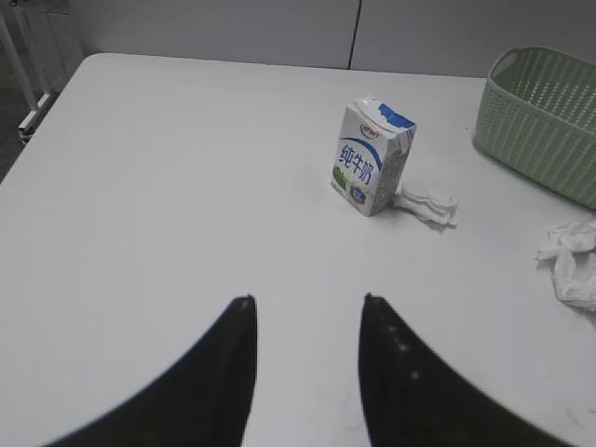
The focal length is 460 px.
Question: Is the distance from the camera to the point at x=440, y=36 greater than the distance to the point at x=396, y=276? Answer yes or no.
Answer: Yes.

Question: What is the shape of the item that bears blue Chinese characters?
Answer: The item is shaped like a rectangular box.

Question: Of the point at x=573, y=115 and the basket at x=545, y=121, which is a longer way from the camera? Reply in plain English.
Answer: I think the point at x=573, y=115.

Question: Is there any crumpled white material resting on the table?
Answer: Yes, crumpled white material is resting on the table.

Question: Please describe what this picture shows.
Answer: The picture shows a white tabletop holding a small milk carton, some crumpled white material and a greenish ribbed basket, with two dark gripper fingers in the foreground.

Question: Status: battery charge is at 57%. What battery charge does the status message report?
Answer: The reported battery charge is 57%.

